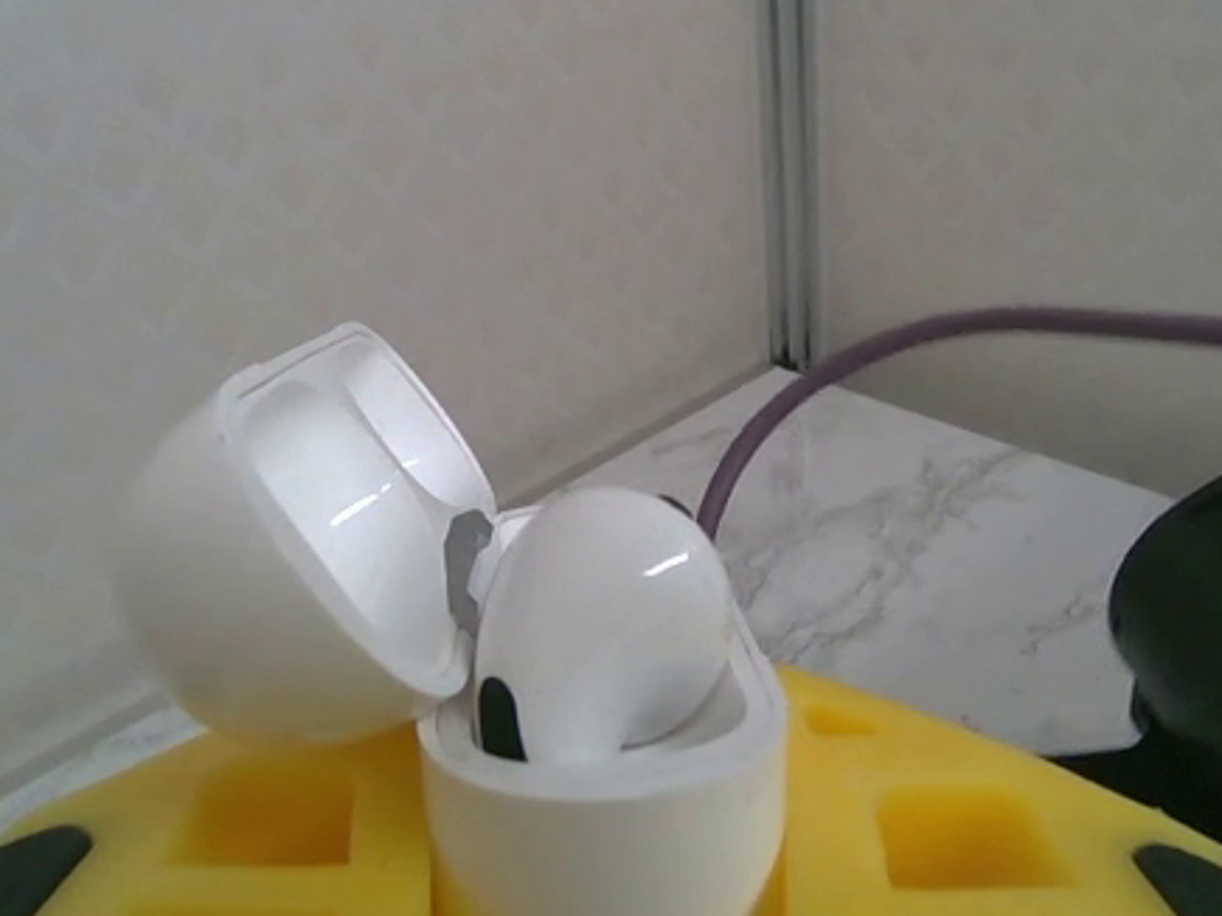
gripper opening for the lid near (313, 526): 2.7 centimetres
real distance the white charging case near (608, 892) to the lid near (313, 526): 2.6 centimetres
